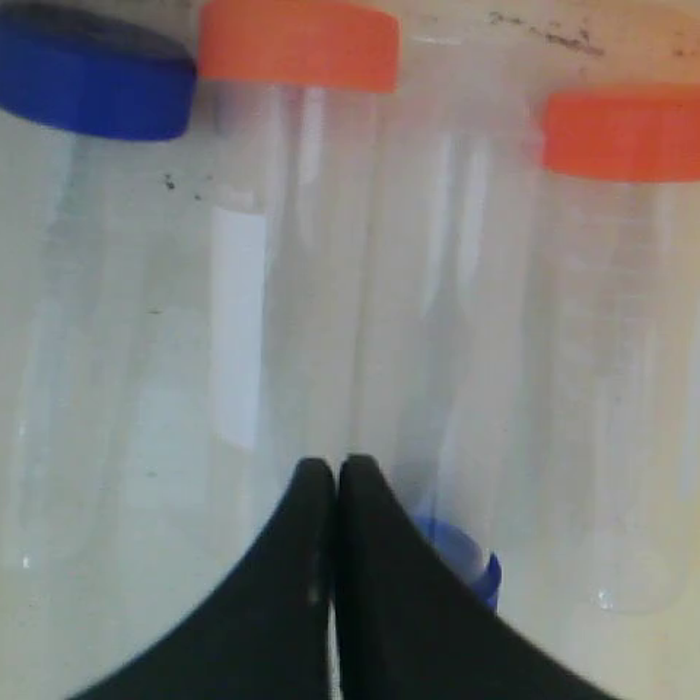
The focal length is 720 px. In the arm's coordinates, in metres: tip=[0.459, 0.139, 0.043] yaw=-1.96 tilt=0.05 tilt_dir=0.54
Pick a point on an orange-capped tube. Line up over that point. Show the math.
Orange-capped tube: at (640, 156)
Spot straight below the gripper: (344, 406)
Error right in the image ≈ 0.048 m
Error up in the image ≈ 0.057 m
Image right, in the arm's axes = (cos(yaw), sin(yaw)) = (cos(-1.96), sin(-1.96)) = (-0.379, -0.925)
Image up, in the arm's axes = (-sin(yaw), cos(yaw)) = (0.925, -0.379)
Move = error right × image right + error up × image up = 0.048 × (-0.379, -0.925) + 0.057 × (0.925, -0.379) = (0.035, -0.066) m
Target = tip + move = (0.459, 0.139) + (0.035, -0.066) = (0.494, 0.073) m
Length of the move = √(0.035² + (-0.066)²) = 0.075 m
Lined up to begin with (within 0.02 m)? 0.075 ≥ 0.02, so no
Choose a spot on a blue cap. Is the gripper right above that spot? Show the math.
Blue cap: at (67, 69)
Spot straight below the gripper: (344, 406)
Error right in the image ≈ -0.042 m
Error up in the image ≈ 0.069 m
Image right, in the arm's axes = (cos(yaw), sin(yaw)) = (cos(-1.96), sin(-1.96)) = (-0.379, -0.925)
Image up, in the arm's axes = (-sin(yaw), cos(yaw)) = (0.925, -0.379)
Move = error right × image right + error up × image up = -0.042 × (-0.379, -0.925) + 0.069 × (0.925, -0.379) = (0.080, 0.013) m
Target = tip + move = (0.459, 0.139) + (0.080, 0.013) = (0.539, 0.152) m
Length of the move = √(0.080² + 0.013²) = 0.081 m
Lined up (within 0.02 m)? 0.081 ≥ 0.02, so no
